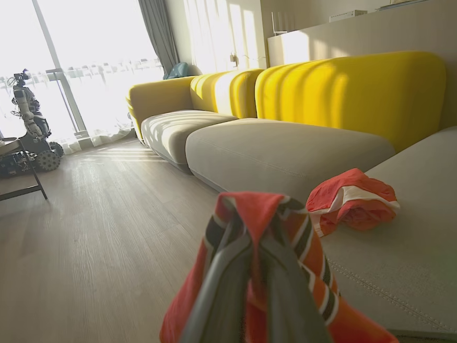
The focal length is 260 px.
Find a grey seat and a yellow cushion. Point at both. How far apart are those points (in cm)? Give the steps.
Grey seat: at (167, 127), depth ≈ 203.0 cm
Yellow cushion: at (374, 93), depth ≈ 116.1 cm
Offset across the image ≈ 126.3 cm
Depth offset = 203.0 − 116.1 = 86.9 cm
Total distance = √(offset across the image² + depth offset²) = √(126.3² + 86.9²) = 153.3 cm
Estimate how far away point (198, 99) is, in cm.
278.3
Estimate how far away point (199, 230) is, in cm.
124.3
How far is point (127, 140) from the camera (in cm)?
353.4
